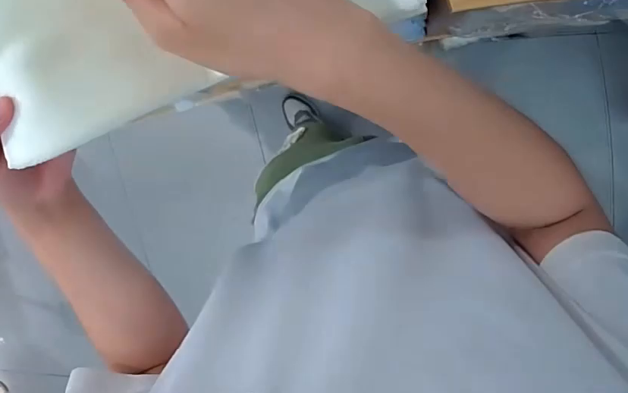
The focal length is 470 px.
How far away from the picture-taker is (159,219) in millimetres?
1759

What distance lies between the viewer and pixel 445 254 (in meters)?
0.328

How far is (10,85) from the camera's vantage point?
23.0 cm

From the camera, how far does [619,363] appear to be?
20.9 centimetres

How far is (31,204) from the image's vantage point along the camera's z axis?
1.003 feet

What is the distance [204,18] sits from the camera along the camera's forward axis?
0.689 feet

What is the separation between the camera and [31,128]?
239 millimetres

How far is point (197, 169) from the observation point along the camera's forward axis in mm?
1674
